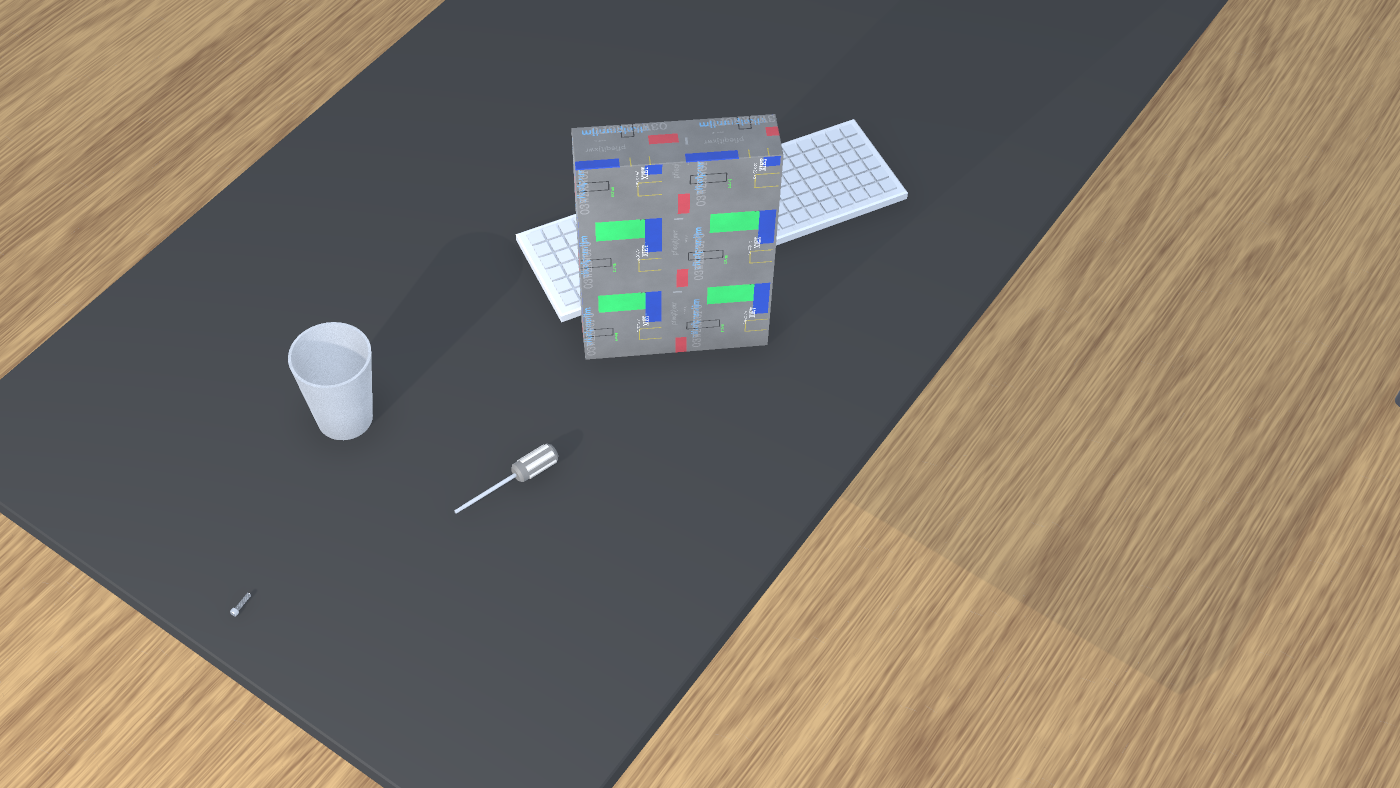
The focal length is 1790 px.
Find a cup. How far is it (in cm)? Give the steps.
Location: (332, 365)
Endpoints: (329, 322), (331, 437)
Size in pixels = √((331 − 329)² + (437 − 322)²) = 115 px
Real size ≈ 11.9 cm
Depth = focal length × real size ÷ size in pixels = 1790 × 11.9 ÷ 115 = 185.2 cm
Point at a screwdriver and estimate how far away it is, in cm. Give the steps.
Location: (524, 469)
Endpoints: (455, 512), (555, 450)
Size in pixels = √((555 − 455)² + (512 − 450)²) = 118 px
Real size ≈ 12.0 cm
Depth = focal length × real size ÷ size in pixels = 1790 × 12.0 ÷ 118 = 182.0 cm
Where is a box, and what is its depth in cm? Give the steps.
Location: (676, 233)
Endpoints: (577, 243), (776, 230)
Size in pixels = √((776 − 577)² + (243 − 230)²) = 199 px
Real size ≈ 20.0 cm
Depth = focal length × real size ÷ size in pixels = 1790 × 20.0 ÷ 199 = 179.9 cm
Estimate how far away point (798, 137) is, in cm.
212.6
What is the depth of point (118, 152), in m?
3.047
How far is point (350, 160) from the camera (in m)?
2.089
